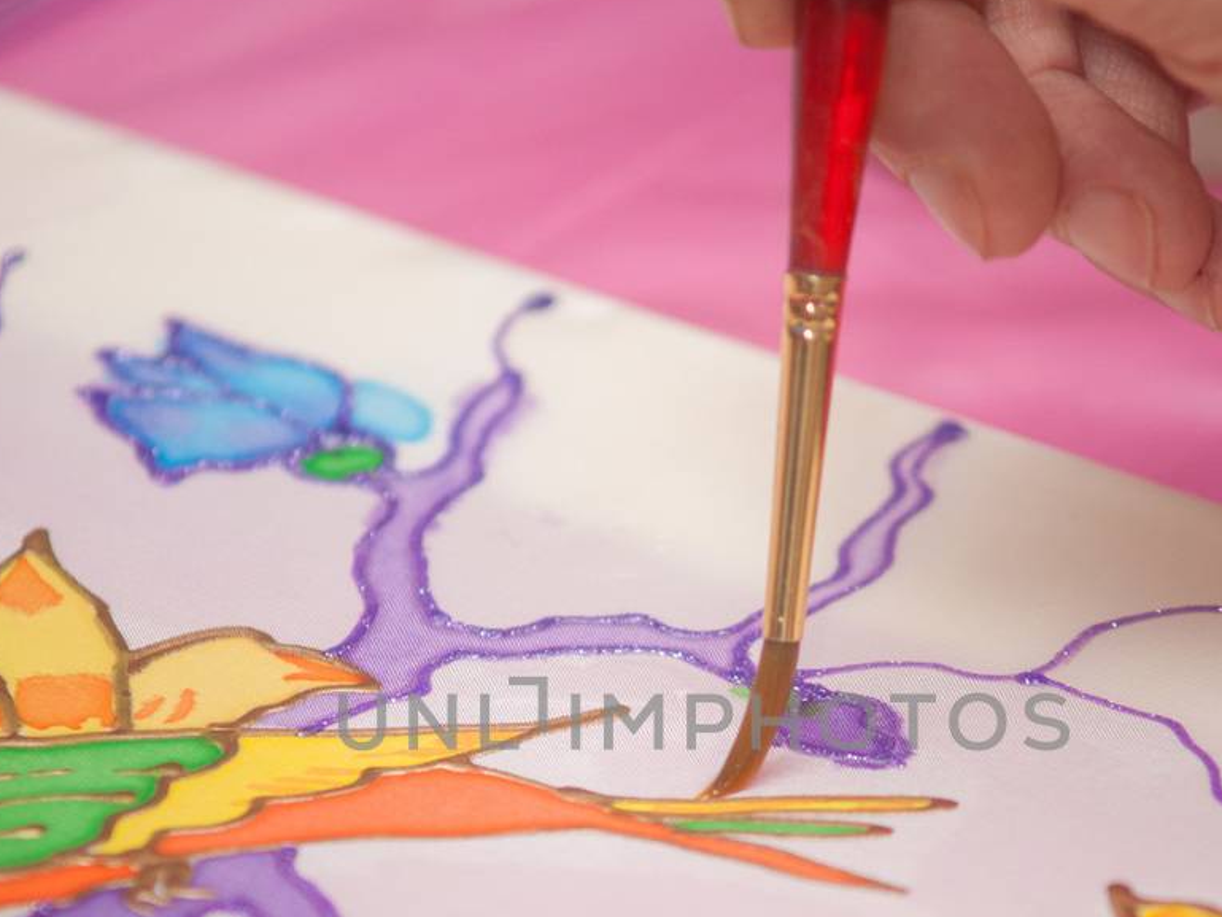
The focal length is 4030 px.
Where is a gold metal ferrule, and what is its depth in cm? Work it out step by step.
Pixel: (801, 445)
Edges: (782, 641), (815, 272)
Size in the image = √((815 − 782)² + (641 − 272)²) = 370 px
True size ≈ 3.2 cm
Distance = focal length × true size ÷ size in the image = 4030 × 3.2 ÷ 370 = 34.9 cm
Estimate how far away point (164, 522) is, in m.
0.391
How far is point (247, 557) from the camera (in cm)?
38.7
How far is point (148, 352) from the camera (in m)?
0.415
